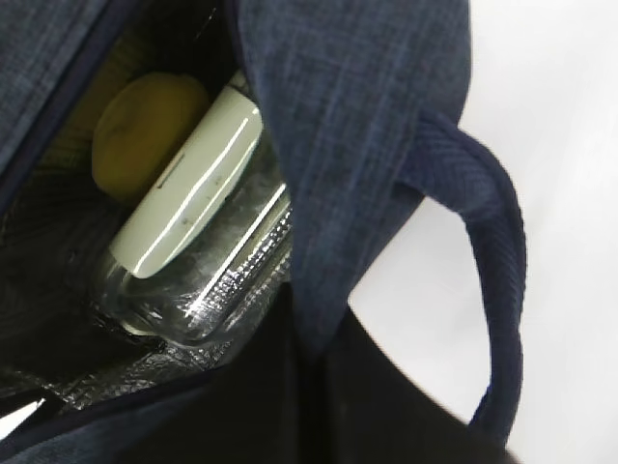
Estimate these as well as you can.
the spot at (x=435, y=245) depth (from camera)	306 millimetres.
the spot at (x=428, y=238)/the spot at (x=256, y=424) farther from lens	The spot at (x=428, y=238).
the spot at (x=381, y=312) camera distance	307 millimetres.
